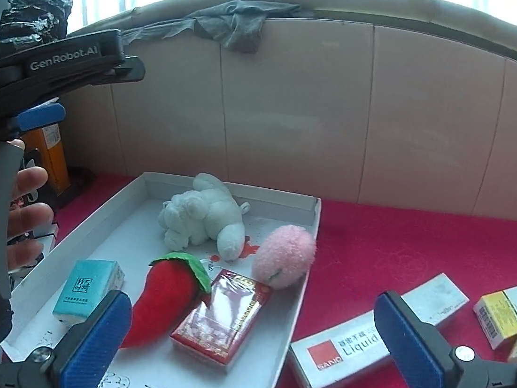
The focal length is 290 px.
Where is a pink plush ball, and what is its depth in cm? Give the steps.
Position in the image: (285, 251)
Edge pixels: (265, 286), (304, 228)
Apparent size = sqrt((304 - 265)**2 + (286 - 228)**2) = 70 px
Physical size ~ 5.9 cm
Depth = focal length * physical size / apparent size = 290 * 5.9 / 70 = 24.4 cm
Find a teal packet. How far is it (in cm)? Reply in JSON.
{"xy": [87, 286], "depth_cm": 23.4}
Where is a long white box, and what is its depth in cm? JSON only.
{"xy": [373, 343], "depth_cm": 19.0}
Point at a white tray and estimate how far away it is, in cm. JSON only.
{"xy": [305, 218], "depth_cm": 35.5}
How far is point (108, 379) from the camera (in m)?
0.186
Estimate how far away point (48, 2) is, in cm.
29.3
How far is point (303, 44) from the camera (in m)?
0.316
